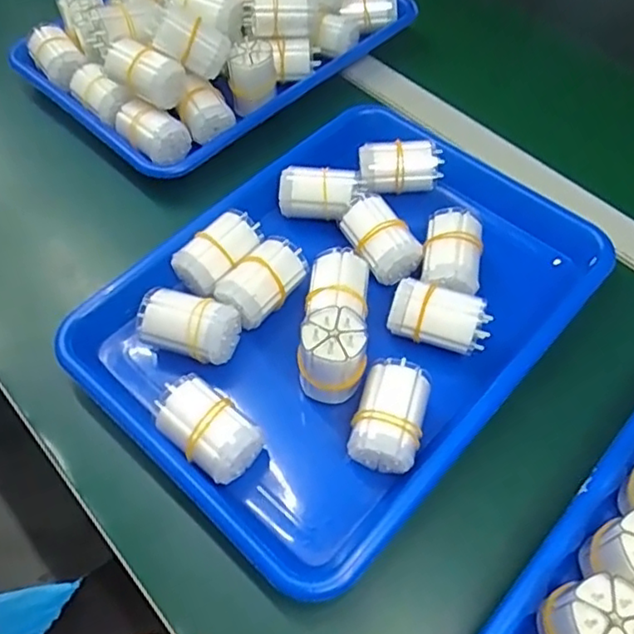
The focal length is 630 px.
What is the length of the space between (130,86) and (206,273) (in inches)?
7.34

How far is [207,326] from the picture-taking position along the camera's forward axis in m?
0.40

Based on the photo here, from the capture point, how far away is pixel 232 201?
1.565 feet

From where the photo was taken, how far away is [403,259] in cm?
43.5

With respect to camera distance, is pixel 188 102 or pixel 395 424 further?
pixel 188 102

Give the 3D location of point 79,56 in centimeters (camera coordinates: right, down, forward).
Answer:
(-21.1, -23.2, 55.3)

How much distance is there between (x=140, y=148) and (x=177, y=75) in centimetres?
6.5

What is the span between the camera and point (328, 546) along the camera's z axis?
14.11 inches

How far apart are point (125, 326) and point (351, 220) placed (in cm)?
17.6

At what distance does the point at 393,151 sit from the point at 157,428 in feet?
0.89

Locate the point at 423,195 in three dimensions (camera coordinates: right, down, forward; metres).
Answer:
(0.086, -0.098, 0.505)

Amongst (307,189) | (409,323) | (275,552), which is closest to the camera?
(275,552)

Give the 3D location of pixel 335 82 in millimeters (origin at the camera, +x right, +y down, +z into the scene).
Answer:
(17, -221, 587)

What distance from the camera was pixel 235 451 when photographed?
352mm

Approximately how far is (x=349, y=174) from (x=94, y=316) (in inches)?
8.34

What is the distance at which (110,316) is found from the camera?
429 millimetres

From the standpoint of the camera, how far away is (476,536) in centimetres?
36.2

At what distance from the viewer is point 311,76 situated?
56.0 centimetres

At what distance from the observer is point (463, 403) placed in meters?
0.40

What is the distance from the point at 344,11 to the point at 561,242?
31.3 cm

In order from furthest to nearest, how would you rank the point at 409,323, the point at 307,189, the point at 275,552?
1. the point at 307,189
2. the point at 409,323
3. the point at 275,552

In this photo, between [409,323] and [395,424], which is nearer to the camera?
[395,424]
